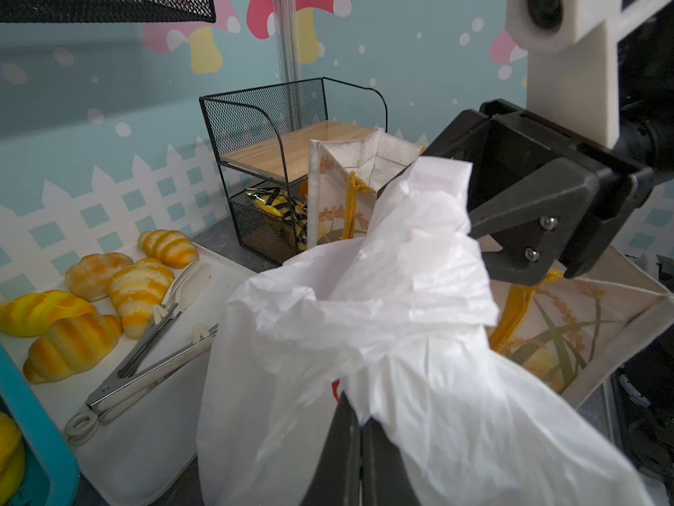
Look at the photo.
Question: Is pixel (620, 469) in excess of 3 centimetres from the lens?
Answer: yep

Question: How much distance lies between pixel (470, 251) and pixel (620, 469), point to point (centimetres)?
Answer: 5.9 centimetres

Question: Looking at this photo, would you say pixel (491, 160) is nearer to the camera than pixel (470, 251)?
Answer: nope

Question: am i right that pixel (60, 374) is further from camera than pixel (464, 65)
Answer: nope

